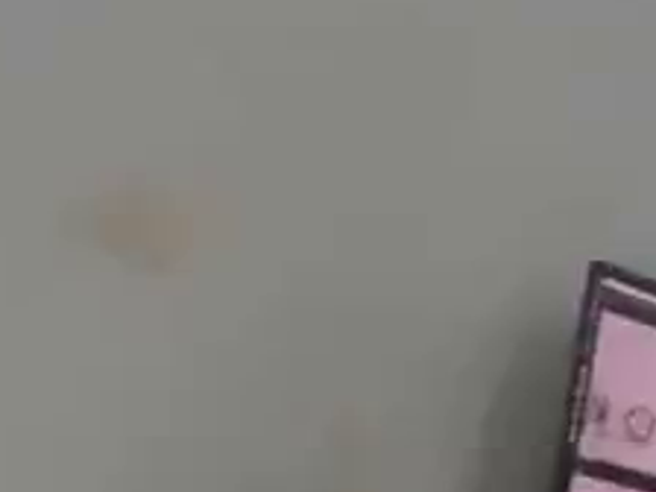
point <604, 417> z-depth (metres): 0.760
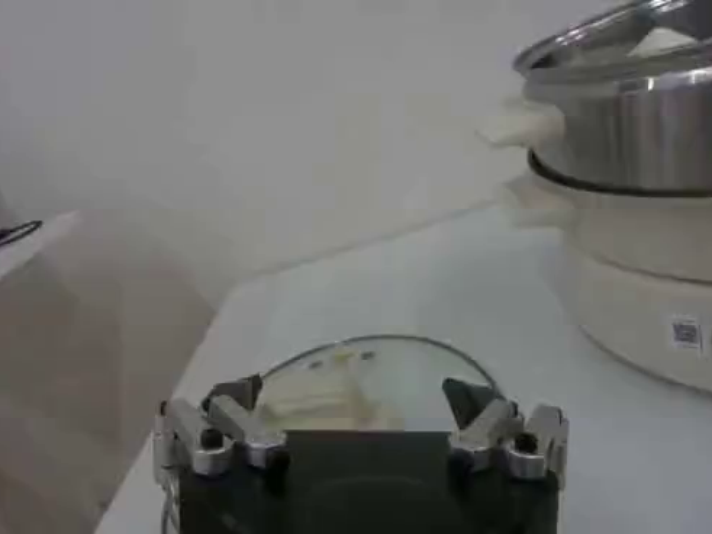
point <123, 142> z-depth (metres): 0.685
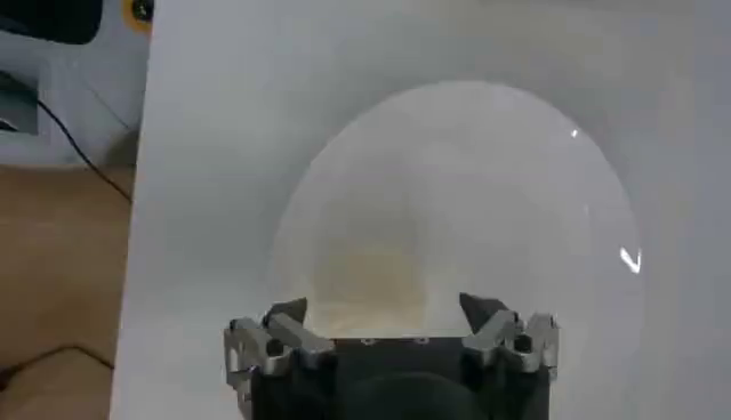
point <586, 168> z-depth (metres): 0.302
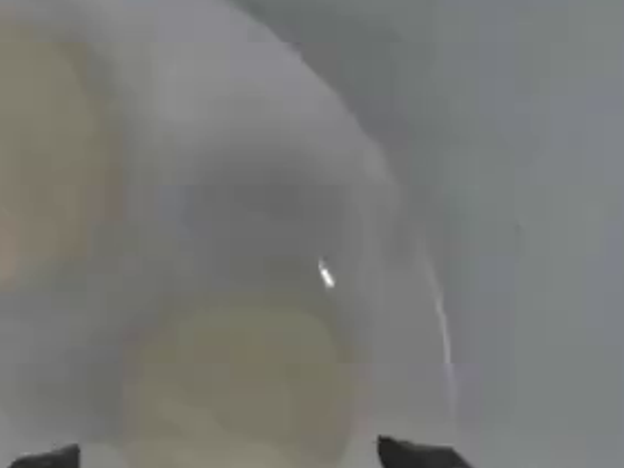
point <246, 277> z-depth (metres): 0.248
